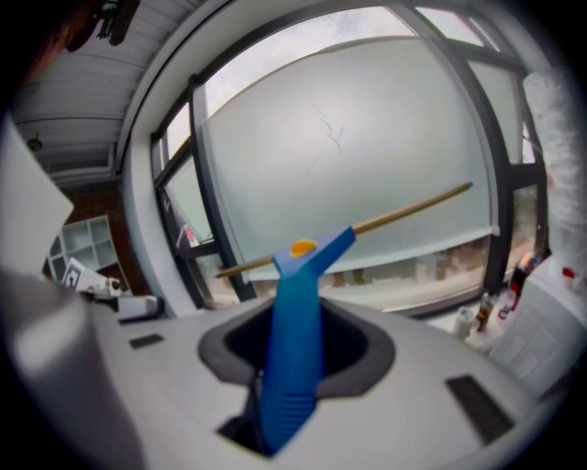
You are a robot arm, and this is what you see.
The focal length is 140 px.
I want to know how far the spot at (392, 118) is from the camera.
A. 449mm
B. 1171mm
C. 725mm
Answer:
A
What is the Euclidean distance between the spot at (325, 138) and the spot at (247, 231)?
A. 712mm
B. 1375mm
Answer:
A
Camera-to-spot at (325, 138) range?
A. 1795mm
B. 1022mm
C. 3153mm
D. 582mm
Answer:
D
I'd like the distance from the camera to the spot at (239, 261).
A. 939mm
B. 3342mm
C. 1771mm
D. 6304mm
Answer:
A
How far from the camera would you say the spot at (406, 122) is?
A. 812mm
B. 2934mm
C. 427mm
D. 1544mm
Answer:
C
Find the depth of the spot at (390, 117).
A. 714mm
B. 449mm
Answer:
B
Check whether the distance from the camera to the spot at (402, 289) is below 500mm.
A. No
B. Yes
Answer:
A
